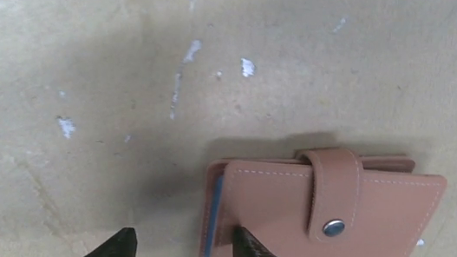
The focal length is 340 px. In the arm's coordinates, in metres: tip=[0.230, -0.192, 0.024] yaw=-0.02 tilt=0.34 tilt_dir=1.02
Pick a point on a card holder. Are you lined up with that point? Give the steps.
Card holder: pixel (342, 215)
Where the gripper would land: (179, 216)
Error right in the picture ≈ 0.068 m
Error up in the picture ≈ 0.008 m
Picture right, in the arm's axes = (cos(yaw), sin(yaw)) = (cos(-0.02), sin(-0.02)) = (1.000, -0.020)
Picture up, in the arm's axes = (-sin(yaw), cos(yaw)) = (0.020, 1.000)
Move = error right × picture right + error up × picture up = 0.068 × (1.000, -0.020) + 0.008 × (0.020, 1.000) = (0.068, 0.007) m
Goal = tip + move = (0.230, -0.192) + (0.068, 0.007) = (0.298, -0.185) m
Distance to move = √(0.068² + 0.007²) = 0.068 m
Lined up (within 0.02 m)? 0.068 ≥ 0.02, so no
